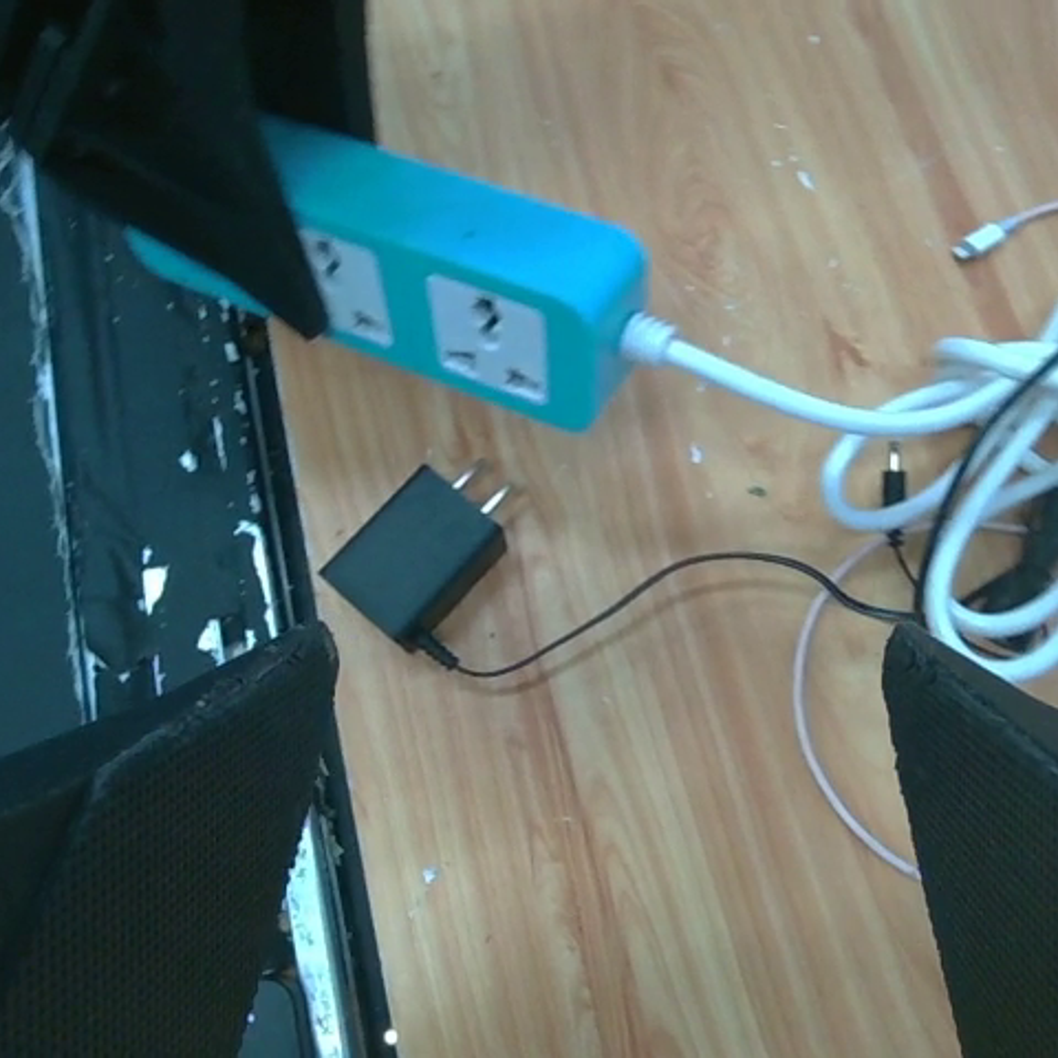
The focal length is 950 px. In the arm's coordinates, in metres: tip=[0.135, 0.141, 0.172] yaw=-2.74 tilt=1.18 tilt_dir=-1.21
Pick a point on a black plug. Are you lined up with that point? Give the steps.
Black plug: at (428, 545)
Spot straight below the gripper: (576, 739)
Gap right in the image ≈ -0.048 m
Gap up in the image ≈ 0.056 m
Image right, in the arm's axes = (cos(yaw), sin(yaw)) = (cos(-2.74), sin(-2.74)) = (-0.920, -0.391)
Image up, in the arm's axes = (-sin(yaw), cos(yaw)) = (0.391, -0.920)
Move = gap right · image right + gap up · image up = -0.048 · (-0.920, -0.391) + 0.056 · (0.391, -0.920) = (0.066, -0.033) m
New position = tip + move = (0.135, 0.141) + (0.066, -0.033) = (0.201, 0.108) m
Distance to move = √(0.066² + (-0.033)²) = 0.074 m
Lined up (within 0.02 m)? 0.074 ≥ 0.02, so no
